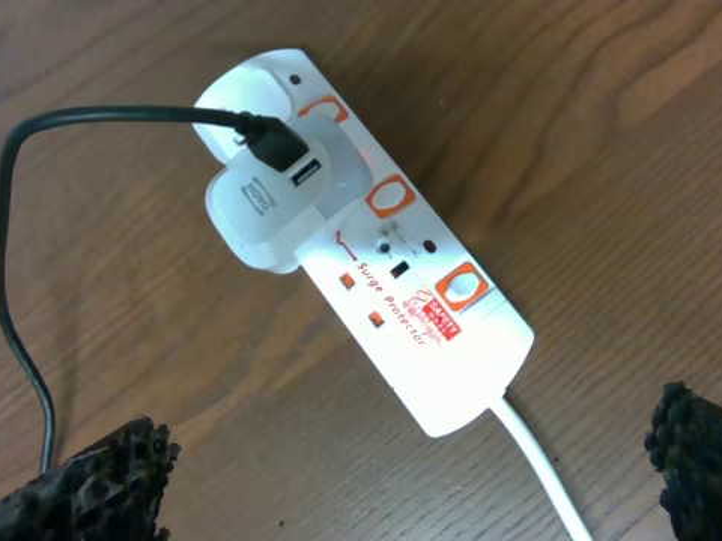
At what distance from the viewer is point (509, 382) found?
0.685 ft

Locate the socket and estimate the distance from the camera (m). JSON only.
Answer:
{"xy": [409, 301], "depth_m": 0.219}

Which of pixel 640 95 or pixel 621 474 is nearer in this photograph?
pixel 621 474

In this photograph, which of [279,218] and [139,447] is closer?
[139,447]

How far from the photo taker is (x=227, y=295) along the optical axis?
0.868 feet

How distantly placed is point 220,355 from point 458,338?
0.127 meters

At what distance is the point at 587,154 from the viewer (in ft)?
0.783

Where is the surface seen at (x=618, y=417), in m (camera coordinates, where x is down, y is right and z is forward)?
(0.068, 0.120, 0.219)

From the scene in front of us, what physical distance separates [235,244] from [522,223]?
13.8 cm

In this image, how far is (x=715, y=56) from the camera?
233 millimetres

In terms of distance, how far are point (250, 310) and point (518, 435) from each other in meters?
0.146

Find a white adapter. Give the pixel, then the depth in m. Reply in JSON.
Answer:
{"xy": [268, 203], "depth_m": 0.202}

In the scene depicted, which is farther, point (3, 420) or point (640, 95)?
point (3, 420)

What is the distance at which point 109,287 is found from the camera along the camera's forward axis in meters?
0.279

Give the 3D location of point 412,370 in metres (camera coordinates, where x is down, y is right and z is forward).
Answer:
(0.044, 0.023, 0.215)

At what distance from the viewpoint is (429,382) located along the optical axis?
0.698 ft

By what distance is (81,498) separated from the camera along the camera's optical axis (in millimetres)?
76

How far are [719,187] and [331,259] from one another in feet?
0.626

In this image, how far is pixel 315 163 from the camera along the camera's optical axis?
7.91 inches
